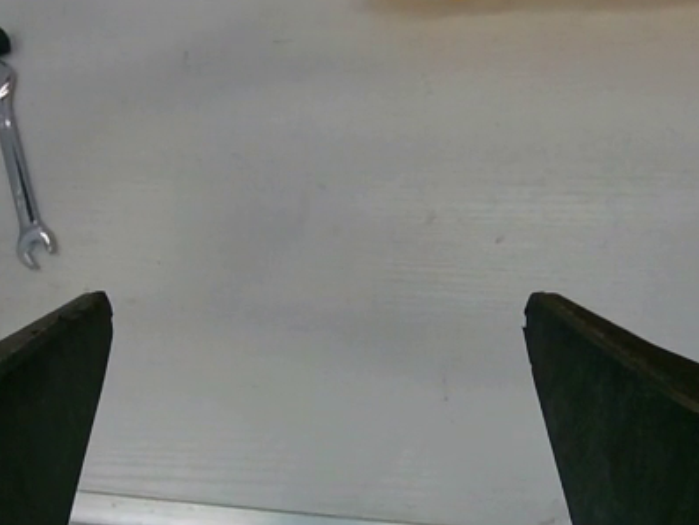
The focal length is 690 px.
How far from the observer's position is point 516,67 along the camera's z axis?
0.39 m

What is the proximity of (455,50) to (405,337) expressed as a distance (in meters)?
0.17

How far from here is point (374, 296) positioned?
384 millimetres

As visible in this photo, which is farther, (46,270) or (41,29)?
(41,29)

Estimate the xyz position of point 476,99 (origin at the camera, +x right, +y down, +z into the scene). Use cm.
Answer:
(7.2, -9.3, 39.0)

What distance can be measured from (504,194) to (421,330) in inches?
3.40

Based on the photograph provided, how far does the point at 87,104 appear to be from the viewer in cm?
43.5

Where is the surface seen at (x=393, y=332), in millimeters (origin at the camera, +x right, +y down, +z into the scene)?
(23, 37, 379)

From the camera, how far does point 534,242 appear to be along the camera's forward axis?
0.37 meters

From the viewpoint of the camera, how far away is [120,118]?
1.409 ft

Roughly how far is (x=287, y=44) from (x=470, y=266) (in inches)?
6.88

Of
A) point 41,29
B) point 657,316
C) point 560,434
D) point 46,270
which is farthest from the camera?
point 41,29

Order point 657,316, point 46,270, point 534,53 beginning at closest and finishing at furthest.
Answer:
point 657,316
point 534,53
point 46,270

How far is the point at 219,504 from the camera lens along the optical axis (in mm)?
383

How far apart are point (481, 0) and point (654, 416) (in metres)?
0.35

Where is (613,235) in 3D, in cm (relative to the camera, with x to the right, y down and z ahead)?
(13.8, -1.5, 36.6)

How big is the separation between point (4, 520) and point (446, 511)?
0.958 ft

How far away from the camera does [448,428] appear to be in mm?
367

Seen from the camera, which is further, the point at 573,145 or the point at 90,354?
the point at 573,145

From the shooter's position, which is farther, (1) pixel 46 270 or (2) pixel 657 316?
(1) pixel 46 270

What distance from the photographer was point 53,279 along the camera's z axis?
1.382 ft

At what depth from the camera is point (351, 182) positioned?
0.40 m

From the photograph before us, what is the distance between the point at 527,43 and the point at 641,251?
131mm
